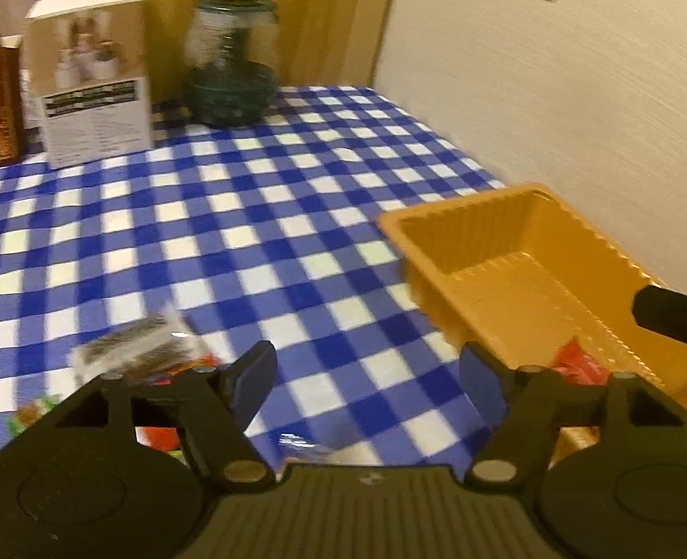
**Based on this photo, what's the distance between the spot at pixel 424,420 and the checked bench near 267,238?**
Approximately 0.205 meters.

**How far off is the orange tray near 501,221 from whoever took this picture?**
Approximately 0.377 meters.

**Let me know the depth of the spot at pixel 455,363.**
Approximately 0.302 meters.

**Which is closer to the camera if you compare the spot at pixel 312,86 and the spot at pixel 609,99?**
The spot at pixel 609,99.

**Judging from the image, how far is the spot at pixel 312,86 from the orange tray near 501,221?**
Approximately 0.428 meters.

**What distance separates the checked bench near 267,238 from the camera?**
Approximately 0.373 meters.

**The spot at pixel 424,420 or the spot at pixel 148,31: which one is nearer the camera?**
The spot at pixel 424,420.

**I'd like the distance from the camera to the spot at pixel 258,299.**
Approximately 0.320 meters.

